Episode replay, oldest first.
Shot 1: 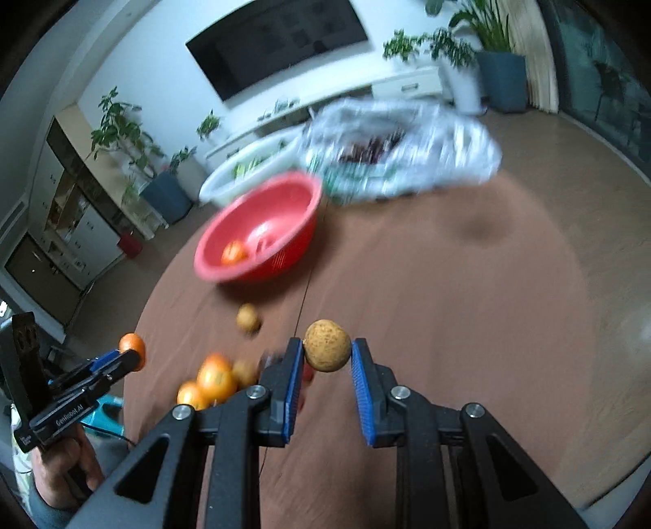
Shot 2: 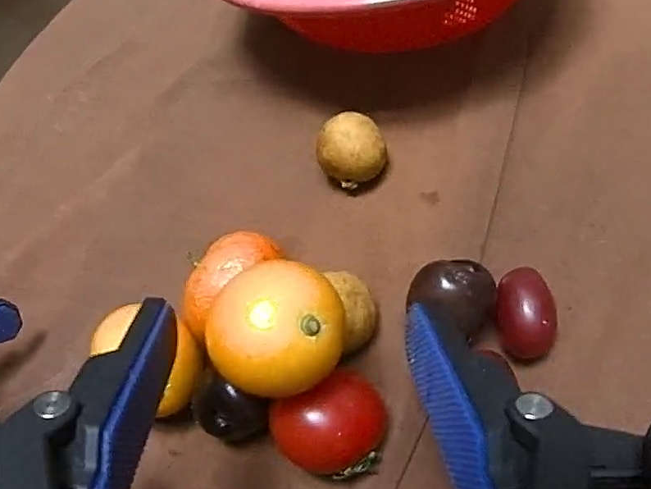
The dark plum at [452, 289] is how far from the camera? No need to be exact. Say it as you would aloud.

thirteen centimetres

